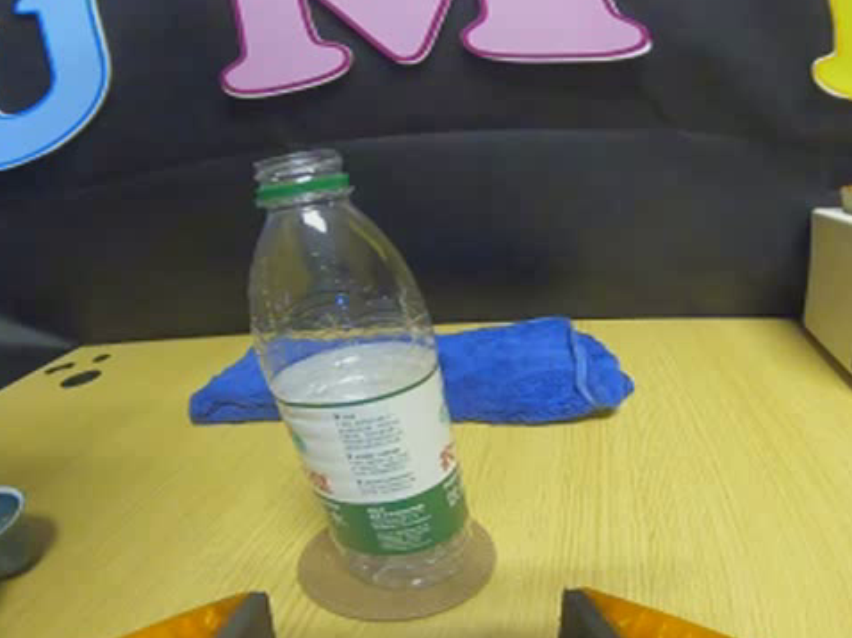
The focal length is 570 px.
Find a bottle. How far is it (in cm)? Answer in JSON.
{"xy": [357, 403], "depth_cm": 19.9}
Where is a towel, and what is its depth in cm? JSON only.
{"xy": [516, 371], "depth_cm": 44.4}
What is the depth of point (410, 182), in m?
0.492
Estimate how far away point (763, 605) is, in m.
0.199
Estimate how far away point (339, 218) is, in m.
0.183
